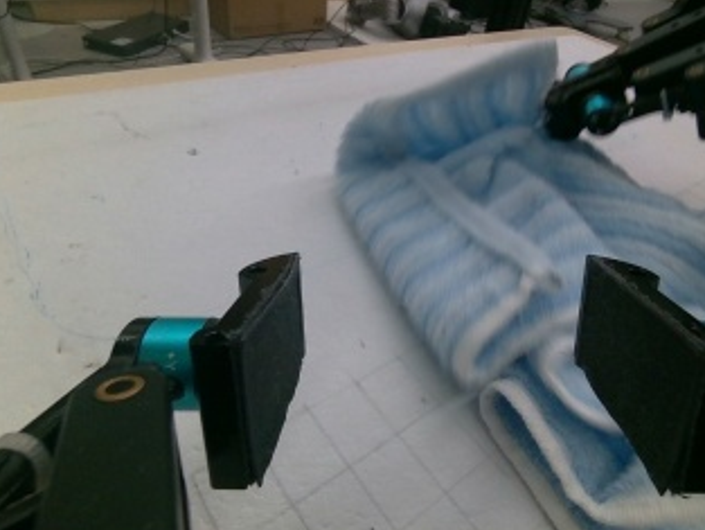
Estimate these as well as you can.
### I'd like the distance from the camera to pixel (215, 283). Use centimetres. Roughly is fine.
roughly 21 cm

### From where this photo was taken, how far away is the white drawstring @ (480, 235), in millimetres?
roughly 196 mm

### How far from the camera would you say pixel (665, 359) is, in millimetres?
roughly 70 mm

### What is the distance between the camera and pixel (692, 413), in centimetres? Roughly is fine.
roughly 6 cm

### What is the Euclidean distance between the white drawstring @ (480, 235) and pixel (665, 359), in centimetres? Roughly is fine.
roughly 13 cm

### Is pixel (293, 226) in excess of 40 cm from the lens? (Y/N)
N

